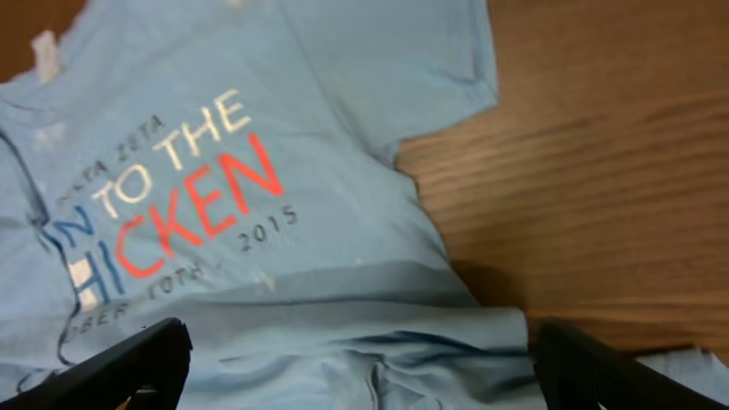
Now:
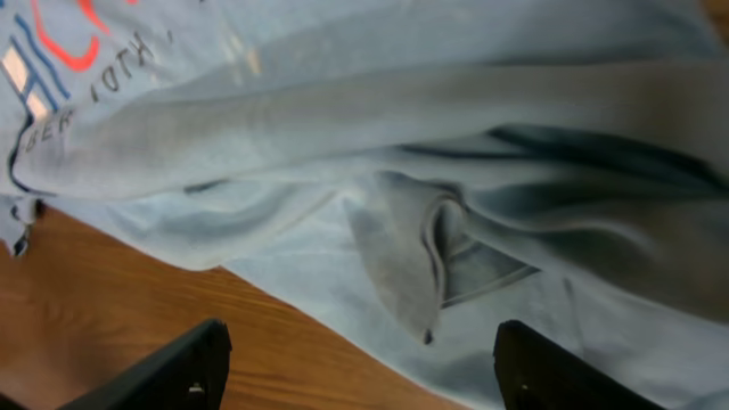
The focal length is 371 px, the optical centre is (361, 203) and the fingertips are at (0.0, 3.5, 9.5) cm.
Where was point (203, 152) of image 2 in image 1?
[251, 339]
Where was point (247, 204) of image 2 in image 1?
[256, 368]
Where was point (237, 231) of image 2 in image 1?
[248, 386]
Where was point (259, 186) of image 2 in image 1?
[268, 357]
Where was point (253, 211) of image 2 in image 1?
[262, 371]
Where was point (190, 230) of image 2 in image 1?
[211, 388]
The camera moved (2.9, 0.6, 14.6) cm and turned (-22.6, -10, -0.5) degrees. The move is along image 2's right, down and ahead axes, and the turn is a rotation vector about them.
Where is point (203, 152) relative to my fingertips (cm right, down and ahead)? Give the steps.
In image 1: (251, 339)
Lens distortion: small
Without the rotation = (251, 339) rotated by (22.6, 10, 0.5) degrees = (323, 184)
Parallax in x = 323 - 203 = 120 px
Pixels from centre = 323 - 361 = -38 px
Depth = (focal length * move right - pixels from centre * move ahead) / parallax = (371 * 2.9 - (-38) * 14.6) / 120 = (1075.9 - (-554.8)) / 120 = 1630.7 / 120 = 13.6 cm
Right of the camera = (x - centre x) * depth / focal length = (203 - 361) * 13.6 / 371 = -5.8 cm
Down from the camera = (y - centre y) * depth / focal length = (152 - 203) * 13.6 / 371 = -1.9 cm
From the fingertips = (right, down, depth) - fingertips = (-5.8, -1.9, 13.6) - (0.0, 3.5, 9.5) = (-5.8, -5.4, 4.1) cm
Would the fingertips close on that exact spot? no
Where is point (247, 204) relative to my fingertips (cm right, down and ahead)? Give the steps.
In image 1: (256, 368)
Lens distortion: small
Without the rotation = (256, 368) rotated by (22.6, 10, 0.5) degrees = (329, 209)
Parallax in x = 329 - 247 = 82 px
Pixels from centre = 329 - 361 = -32 px
Depth = (focal length * move right - pixels from centre * move ahead) / parallax = (371 * 2.9 - (-32) * 14.6) / 82 = (1075.9 - (-467.2)) / 82 = 1543.1 / 82 = 18.8 cm
Right of the camera = (x - centre x) * depth / focal length = (247 - 361) * 18.8 / 371 = -5.8 cm
Down from the camera = (y - centre y) * depth / focal length = (204 - 203) * 18.8 / 371 = 0.1 cm
From the fingertips = (right, down, depth) - fingertips = (-5.8, 0.1, 18.8) - (0.0, 3.5, 9.5) = (-5.8, -3.4, 9.3) cm
Would the fingertips close on that exact spot? no
